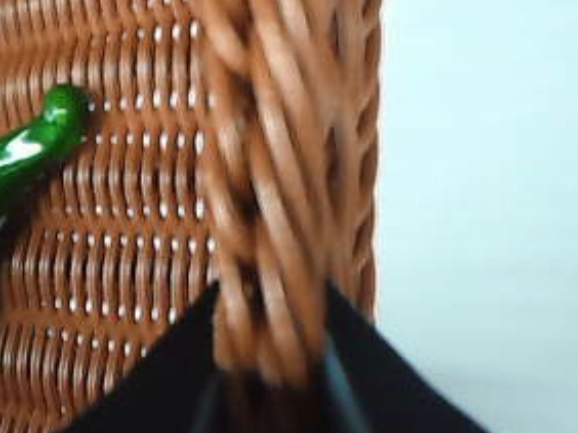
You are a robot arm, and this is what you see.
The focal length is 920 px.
<question>which one closer to camera, pixel (285, 60) or the basket near (93, 5)?</question>
<answer>Pixel (285, 60) is closer.</answer>
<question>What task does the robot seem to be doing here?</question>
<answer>The gripper seems to be grasping or moving a woven container by its rim.</answer>
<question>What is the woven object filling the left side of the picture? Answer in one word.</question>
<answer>Basket</answer>
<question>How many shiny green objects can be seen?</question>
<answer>There is one shiny green object.</answer>
<question>So how far is pixel (556, 89) from the basket near (93, 5)?</question>
<answer>7.2 inches or so.</answer>
<question>Would you say pixel (146, 376) or pixel (17, 68) is farther from the camera?</question>
<answer>I'd go with pixel (17, 68).</answer>
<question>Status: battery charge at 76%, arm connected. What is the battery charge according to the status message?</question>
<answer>76%</answer>
<question>Estimate the camera's range to pixel (310, 105).</question>
<answer>It's 4.2 inches away.</answer>
